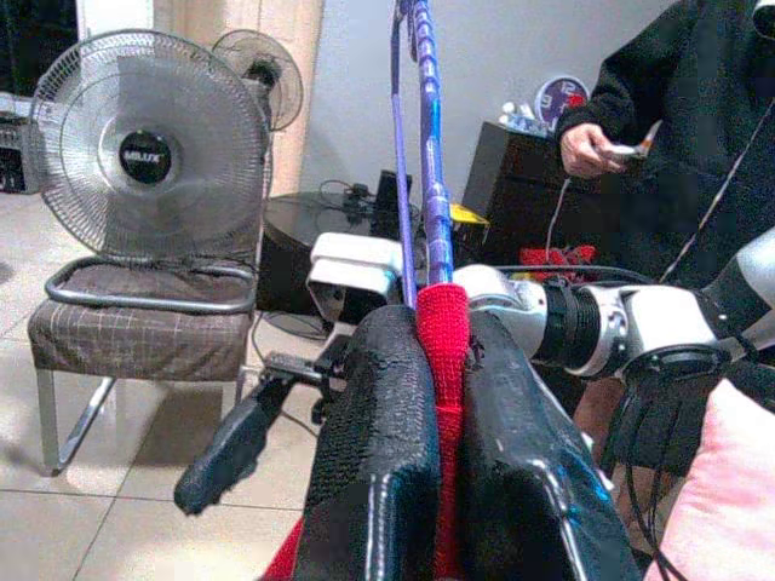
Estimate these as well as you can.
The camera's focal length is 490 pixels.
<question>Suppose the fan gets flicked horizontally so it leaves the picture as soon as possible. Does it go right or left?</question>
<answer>left</answer>
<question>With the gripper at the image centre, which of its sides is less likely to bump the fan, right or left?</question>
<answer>right</answer>
